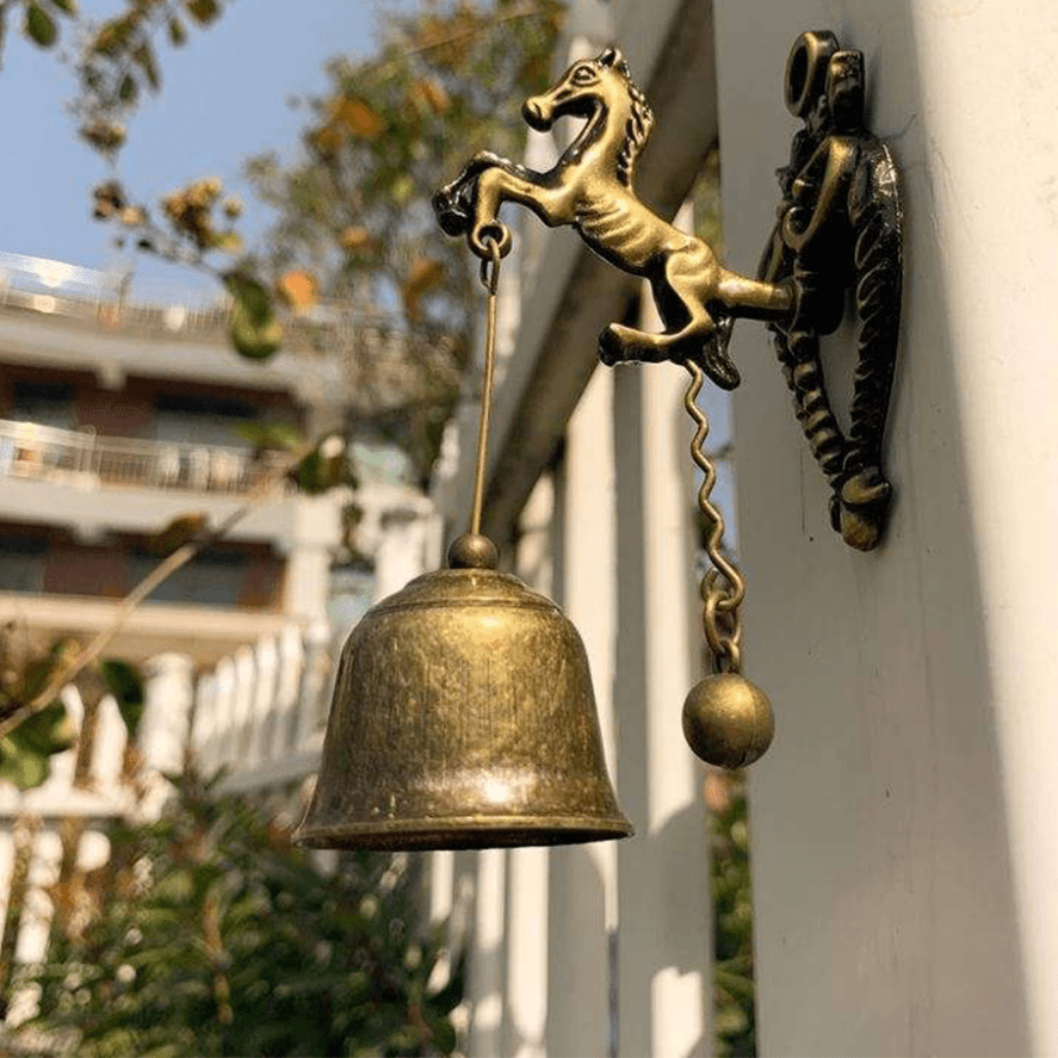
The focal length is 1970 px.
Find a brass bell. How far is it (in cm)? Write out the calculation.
Location: (463, 722)
Opposite edges: (394, 848), (532, 591)
Span in pixels = √((532 − 394)² + (848 − 591)²) = 292 px
True span ≈ 5.9 cm
Distance = focal length × true span ÷ span in pixels = 1970 × 5.9 ÷ 292 = 39.8 cm
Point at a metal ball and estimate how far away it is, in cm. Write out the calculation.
Location: (728, 721)
Opposite edges: (704, 678), (752, 762)
Span in pixels = √((752 − 704)² + (762 − 678)²) = 97 px
True span ≈ 1.7 cm
Distance = focal length × true span ÷ span in pixels = 1970 × 1.7 ÷ 97 = 34.5 cm
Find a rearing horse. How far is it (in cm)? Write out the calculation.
Location: (616, 220)
Opposite edges: (526, 101), (737, 384)
Span in pixels = √((737 − 526)² + (384 − 101)²) = 353 px
True span ≈ 6.7 cm
Distance = focal length × true span ÷ span in pixels = 1970 × 6.7 ÷ 353 = 37.4 cm
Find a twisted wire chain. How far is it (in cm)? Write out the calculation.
Location: (723, 570)
Opposite edges: (687, 358), (730, 670)
Span in pixels = √((730 − 687)² + (670 − 358)²) = 315 px
True span ≈ 5.6 cm
Distance = focal length × true span ÷ span in pixels = 1970 × 5.6 ÷ 315 = 35.0 cm
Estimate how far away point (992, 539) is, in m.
0.324
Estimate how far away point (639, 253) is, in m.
0.376
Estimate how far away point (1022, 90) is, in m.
0.344
